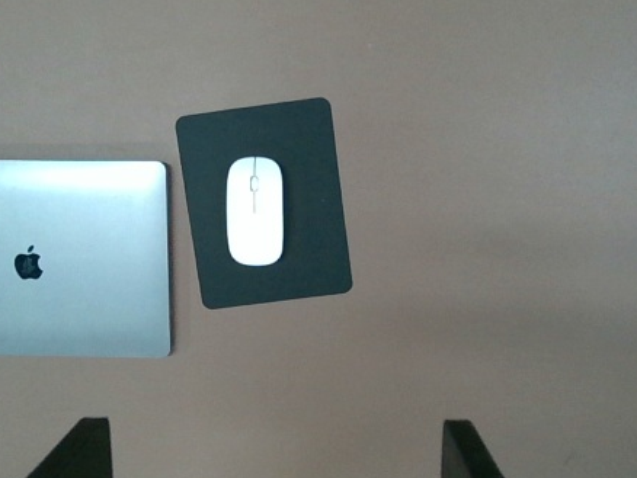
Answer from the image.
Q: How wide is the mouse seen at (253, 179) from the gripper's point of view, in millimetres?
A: 58 mm
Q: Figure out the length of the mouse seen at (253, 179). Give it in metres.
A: 0.113 m
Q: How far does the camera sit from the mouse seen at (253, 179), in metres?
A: 0.585 m
